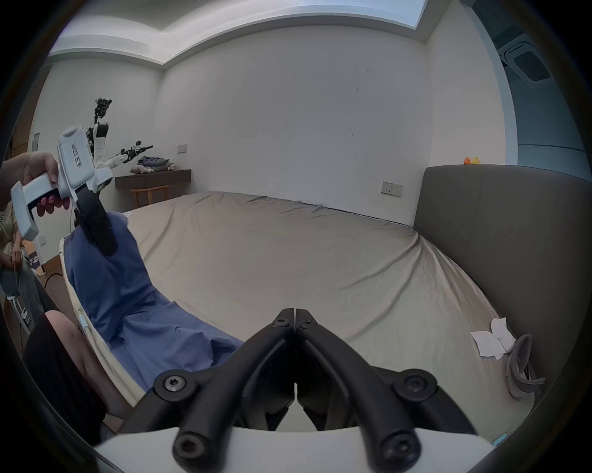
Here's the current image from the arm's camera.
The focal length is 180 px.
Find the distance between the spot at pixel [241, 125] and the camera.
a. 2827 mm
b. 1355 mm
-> b.
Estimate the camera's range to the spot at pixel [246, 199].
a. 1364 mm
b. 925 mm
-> a.
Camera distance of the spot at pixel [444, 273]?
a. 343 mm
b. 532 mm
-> b.
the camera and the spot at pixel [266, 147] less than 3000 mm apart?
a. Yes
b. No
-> a.
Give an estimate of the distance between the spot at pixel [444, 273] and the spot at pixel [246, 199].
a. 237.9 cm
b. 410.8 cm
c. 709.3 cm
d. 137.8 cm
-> d.
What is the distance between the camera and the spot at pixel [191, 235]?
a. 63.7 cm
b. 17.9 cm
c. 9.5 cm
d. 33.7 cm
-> a.
